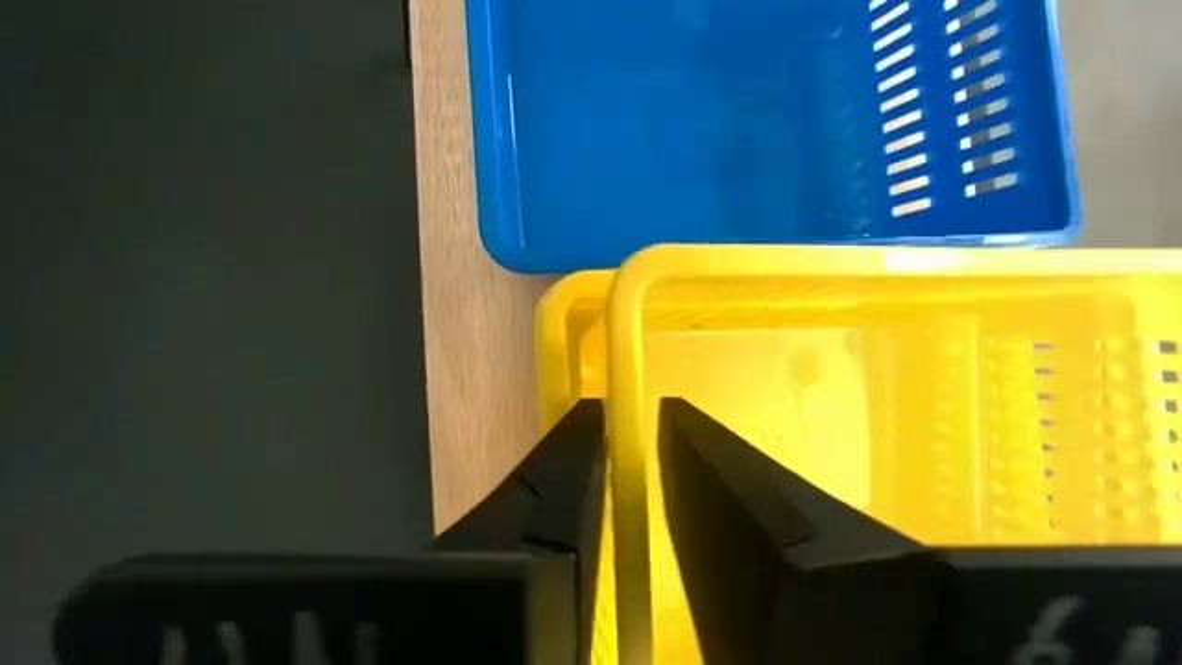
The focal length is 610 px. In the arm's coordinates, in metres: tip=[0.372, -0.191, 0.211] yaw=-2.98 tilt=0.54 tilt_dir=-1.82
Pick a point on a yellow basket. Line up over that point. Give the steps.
Yellow basket: pixel (950, 377)
Spot straight below the gripper: (515, 419)
Error right in the image ≈ 0.111 m
Error up in the image ≈ 0.014 m
Image right, in the arm's axes = (cos(yaw), sin(yaw)) = (cos(-2.98), sin(-2.98)) = (-0.987, -0.161)
Image up, in the arm's axes = (-sin(yaw), cos(yaw)) = (0.161, -0.987)
Move = error right × image right + error up × image up = 0.111 × (-0.987, -0.161) + 0.014 × (0.161, -0.987) = (-0.107, -0.032) m
Target = tip + move = (0.372, -0.191) + (-0.107, -0.032) = (0.265, -0.223) m
Length of the move = √((-0.107)² + (-0.032)²) = 0.112 m
Lined up to begin with (within 0.02 m)? 0.112 ≥ 0.02, so no
